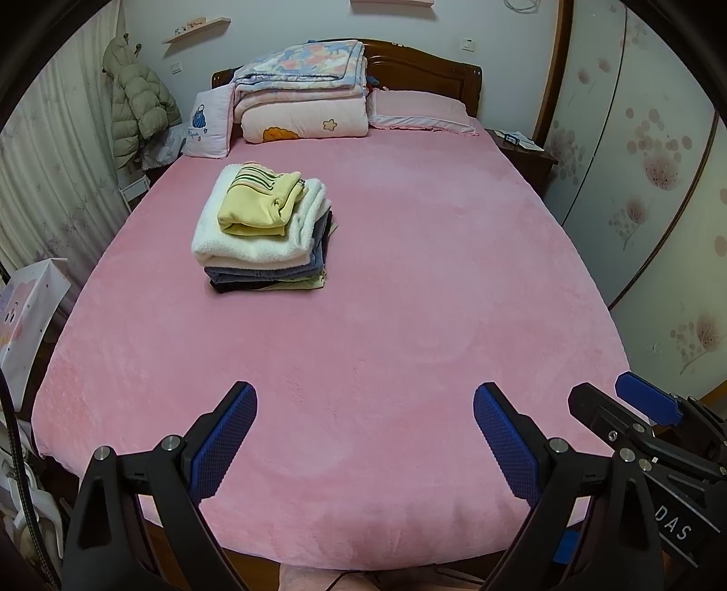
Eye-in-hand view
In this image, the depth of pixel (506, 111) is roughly 1469 mm.
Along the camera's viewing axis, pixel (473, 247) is 706 mm out.
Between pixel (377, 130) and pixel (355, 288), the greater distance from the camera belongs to pixel (377, 130).
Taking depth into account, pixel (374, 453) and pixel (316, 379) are 163 mm apart.
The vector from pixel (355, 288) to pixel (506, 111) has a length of 1956 mm.
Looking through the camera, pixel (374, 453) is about 395 mm away.
